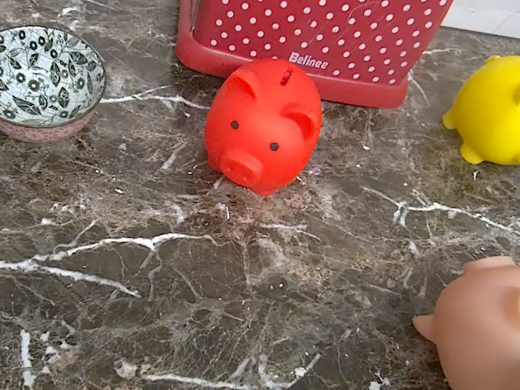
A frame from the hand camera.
How far do you reckon the peach-pink piggy bank @ (x=509, y=324) is from the yellow piggy bank @ (x=509, y=116)? Measure in mm. Answer in JSON.
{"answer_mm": 260}
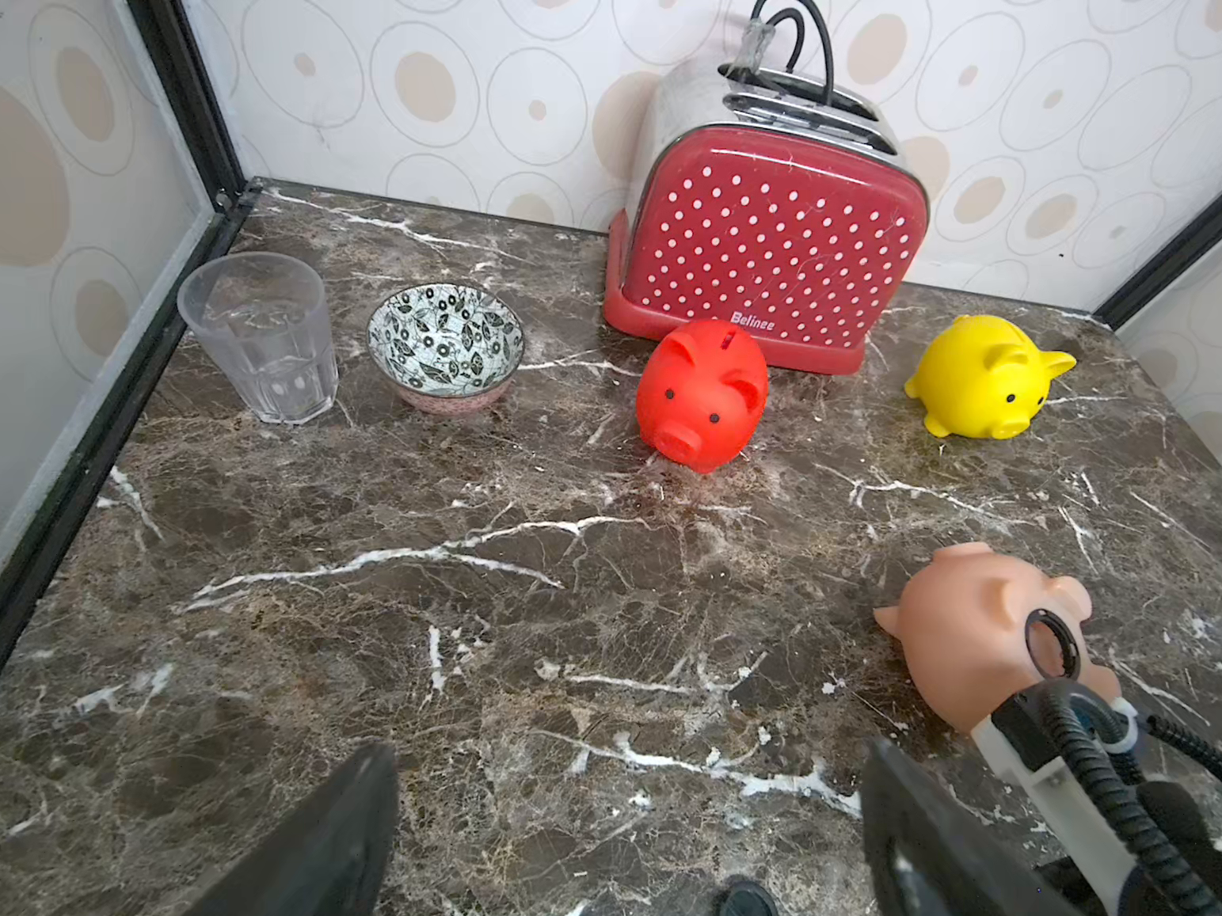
How far do you reckon the yellow piggy bank @ (x=979, y=384) is from the peach-pink piggy bank @ (x=984, y=621)? Measure in mm. Answer in JSON.
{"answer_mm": 262}
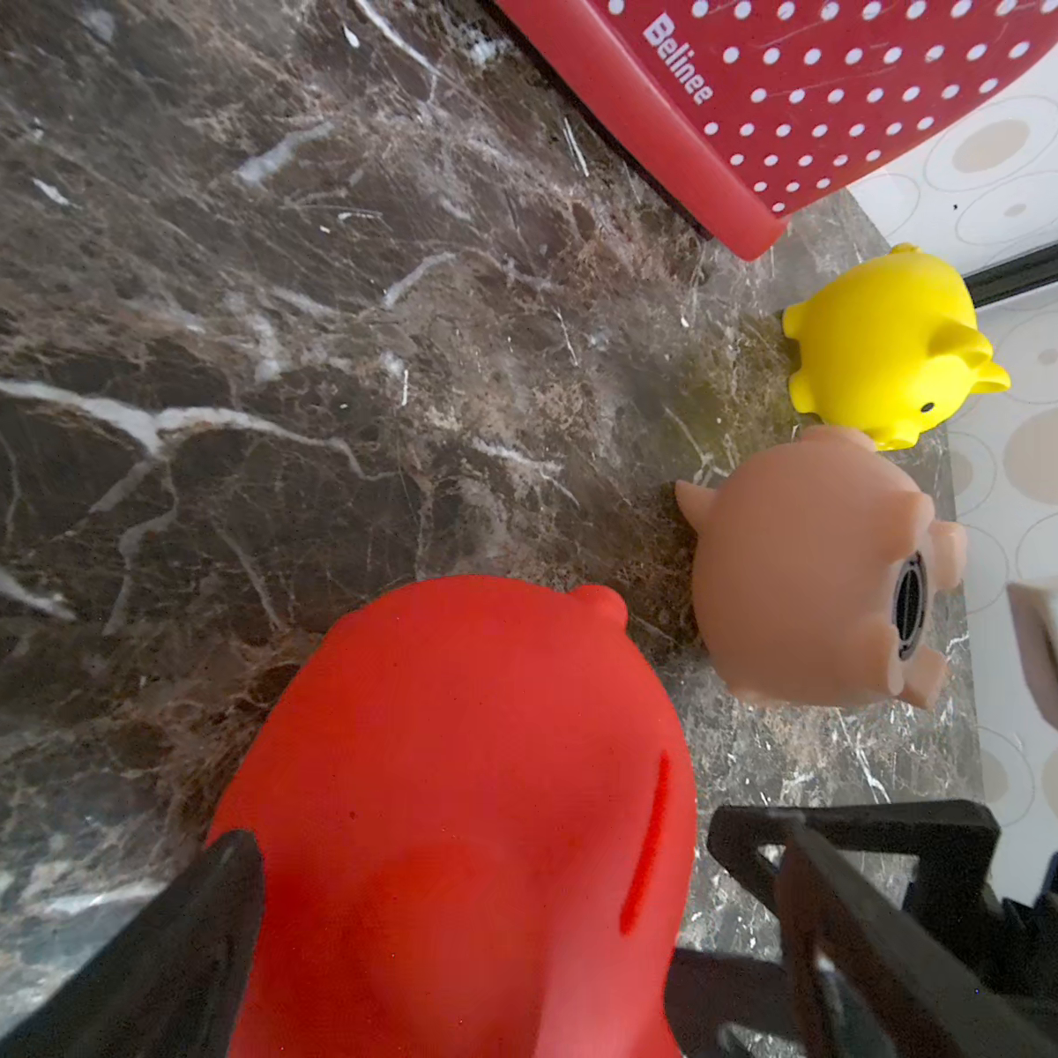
How far do you reckon the yellow piggy bank @ (x=898, y=354) is from the peach piggy bank @ (x=828, y=553)? Measure in mm. Answer in JSON.
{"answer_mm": 195}
